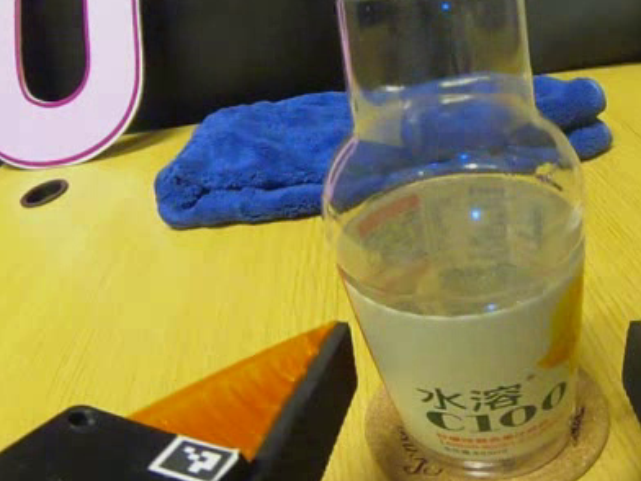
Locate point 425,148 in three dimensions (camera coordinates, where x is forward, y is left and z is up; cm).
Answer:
(8.6, -1.8, 1.8)

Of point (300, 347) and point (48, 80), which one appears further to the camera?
point (48, 80)

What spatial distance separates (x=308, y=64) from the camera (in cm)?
48.3

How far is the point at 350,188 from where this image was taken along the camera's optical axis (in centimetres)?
9.8

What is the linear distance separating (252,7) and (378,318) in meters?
0.431

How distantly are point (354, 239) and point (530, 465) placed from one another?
0.348 ft

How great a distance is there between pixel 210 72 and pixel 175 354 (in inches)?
13.76

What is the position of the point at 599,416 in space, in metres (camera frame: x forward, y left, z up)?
(0.153, -0.087, -0.074)

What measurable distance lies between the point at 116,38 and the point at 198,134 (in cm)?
16.1

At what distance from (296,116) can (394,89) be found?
0.319m

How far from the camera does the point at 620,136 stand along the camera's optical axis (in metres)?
0.329

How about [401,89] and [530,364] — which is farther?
[530,364]

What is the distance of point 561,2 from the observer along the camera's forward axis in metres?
0.416

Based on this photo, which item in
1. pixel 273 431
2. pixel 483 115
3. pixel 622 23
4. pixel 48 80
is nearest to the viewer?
pixel 483 115

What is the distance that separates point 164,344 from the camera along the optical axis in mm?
257

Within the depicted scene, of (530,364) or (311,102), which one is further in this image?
(311,102)

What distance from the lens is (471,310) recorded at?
0.097 metres

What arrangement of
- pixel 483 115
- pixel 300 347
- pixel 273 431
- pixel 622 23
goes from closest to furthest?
pixel 483 115
pixel 273 431
pixel 300 347
pixel 622 23

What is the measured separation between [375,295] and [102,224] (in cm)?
32.4

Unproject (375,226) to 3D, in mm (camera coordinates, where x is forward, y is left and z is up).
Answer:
(96, -10, 3)

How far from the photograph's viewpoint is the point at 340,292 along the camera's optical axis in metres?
0.267

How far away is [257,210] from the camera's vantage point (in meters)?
0.331

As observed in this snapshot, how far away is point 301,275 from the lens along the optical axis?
284mm
